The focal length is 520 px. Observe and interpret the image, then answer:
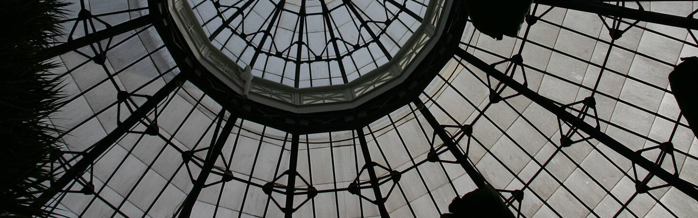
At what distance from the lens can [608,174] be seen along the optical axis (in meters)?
19.4

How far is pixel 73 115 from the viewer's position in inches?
690

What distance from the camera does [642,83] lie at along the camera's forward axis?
18.1 metres

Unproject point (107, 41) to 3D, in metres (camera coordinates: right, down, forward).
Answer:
(-8.14, -2.29, 17.43)

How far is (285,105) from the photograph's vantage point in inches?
792

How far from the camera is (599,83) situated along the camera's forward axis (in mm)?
18829

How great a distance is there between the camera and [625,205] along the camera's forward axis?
19334 mm

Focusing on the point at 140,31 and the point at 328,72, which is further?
the point at 328,72

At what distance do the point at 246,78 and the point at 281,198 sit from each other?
5.31 m

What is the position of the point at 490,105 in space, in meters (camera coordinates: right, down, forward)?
(5.42, -0.14, 19.80)

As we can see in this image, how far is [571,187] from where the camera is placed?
19.8 meters

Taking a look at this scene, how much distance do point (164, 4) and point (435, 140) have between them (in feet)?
36.8

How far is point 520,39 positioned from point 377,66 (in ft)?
18.3

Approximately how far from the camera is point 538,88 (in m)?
19.4

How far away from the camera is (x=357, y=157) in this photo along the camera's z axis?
2097cm

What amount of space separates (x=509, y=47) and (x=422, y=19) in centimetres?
343

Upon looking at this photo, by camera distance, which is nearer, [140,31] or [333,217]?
[140,31]

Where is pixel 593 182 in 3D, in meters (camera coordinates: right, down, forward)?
(9.20, 2.75, 19.48)

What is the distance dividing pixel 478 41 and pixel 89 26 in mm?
13579

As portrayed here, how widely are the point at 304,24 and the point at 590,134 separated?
11.3 m

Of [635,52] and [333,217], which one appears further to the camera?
[333,217]
